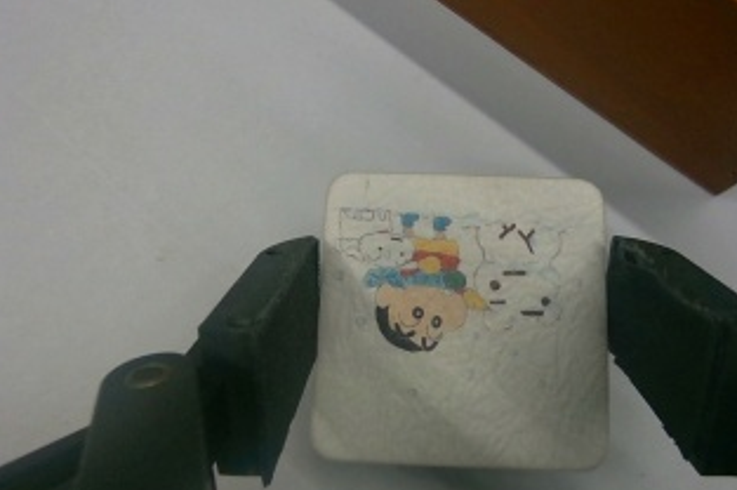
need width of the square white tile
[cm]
4.8 cm
